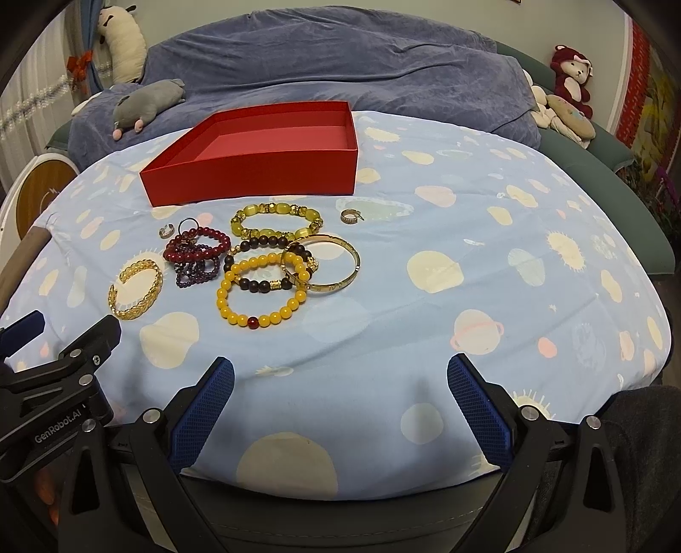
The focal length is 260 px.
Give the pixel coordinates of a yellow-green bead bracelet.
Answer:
(277, 221)

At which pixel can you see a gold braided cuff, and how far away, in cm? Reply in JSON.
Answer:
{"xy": [136, 289], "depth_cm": 17.5}

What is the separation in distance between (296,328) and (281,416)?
0.182 feet

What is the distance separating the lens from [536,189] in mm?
313

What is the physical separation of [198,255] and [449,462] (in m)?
0.214

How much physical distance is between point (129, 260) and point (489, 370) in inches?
12.45

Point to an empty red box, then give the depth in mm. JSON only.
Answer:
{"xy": [256, 175], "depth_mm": 230}

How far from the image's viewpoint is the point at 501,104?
0.837m

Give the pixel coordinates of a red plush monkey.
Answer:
(573, 79)

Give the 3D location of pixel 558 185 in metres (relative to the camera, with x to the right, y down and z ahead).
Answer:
(0.410, -0.191, 0.346)

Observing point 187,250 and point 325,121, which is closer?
point 187,250

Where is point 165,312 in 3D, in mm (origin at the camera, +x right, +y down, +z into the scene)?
(-131, 20, 163)

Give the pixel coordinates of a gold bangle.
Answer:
(336, 266)

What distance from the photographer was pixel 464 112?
0.806 meters

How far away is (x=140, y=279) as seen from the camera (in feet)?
0.598

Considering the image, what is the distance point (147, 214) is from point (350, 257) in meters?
0.243

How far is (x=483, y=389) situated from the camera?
0.080 metres

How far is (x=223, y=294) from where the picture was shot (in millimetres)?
169

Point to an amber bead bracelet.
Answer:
[262, 294]

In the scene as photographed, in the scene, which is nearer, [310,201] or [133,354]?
[133,354]

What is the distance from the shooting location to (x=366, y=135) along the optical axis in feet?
1.222

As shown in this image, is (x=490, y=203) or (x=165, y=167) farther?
(x=490, y=203)

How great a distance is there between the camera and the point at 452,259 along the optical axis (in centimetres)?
20.4
